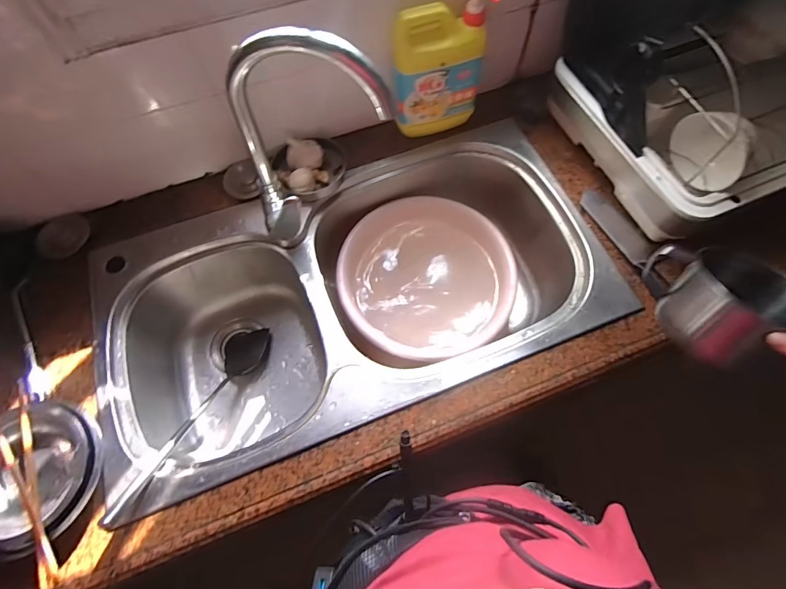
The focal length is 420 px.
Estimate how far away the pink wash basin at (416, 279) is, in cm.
78.1
